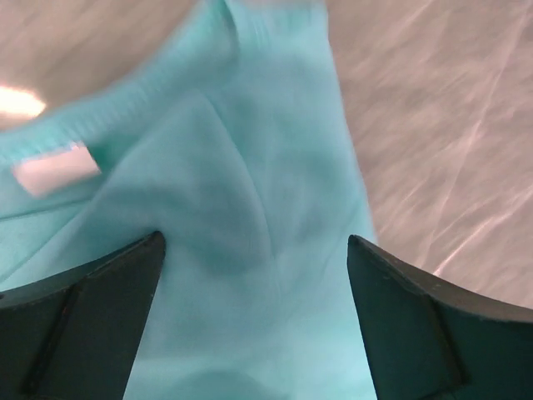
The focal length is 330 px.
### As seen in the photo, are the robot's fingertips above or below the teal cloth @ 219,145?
Below

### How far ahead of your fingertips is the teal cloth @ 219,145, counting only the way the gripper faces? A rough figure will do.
About 4 centimetres

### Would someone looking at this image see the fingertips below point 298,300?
No

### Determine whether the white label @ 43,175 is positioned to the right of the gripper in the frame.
No

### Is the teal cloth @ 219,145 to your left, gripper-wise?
Yes

